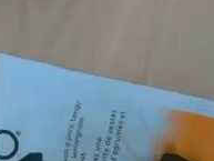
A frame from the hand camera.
depth from camera for point 200,132
Tell me briefly.

It's 4.0 in away.

Estimate how far from the lens point 169,123 is. Tell me briefly.

Point 169,123 sits about 4.0 in away.

Compute the depth of point 19,28 in camera coordinates. Tell me briefly.

Maybe 4.2 in.

Along the viewing direction, how far away is point 151,130? Tell me briefly.

Roughly 4.0 in.

Looking at this photo, what's the depth of point 79,115? Tell me briefly.

Looks like 4.1 in.

Tell me the distance from the viewpoint to point 27,50. Tell me briefly.

4.2 in, roughly.

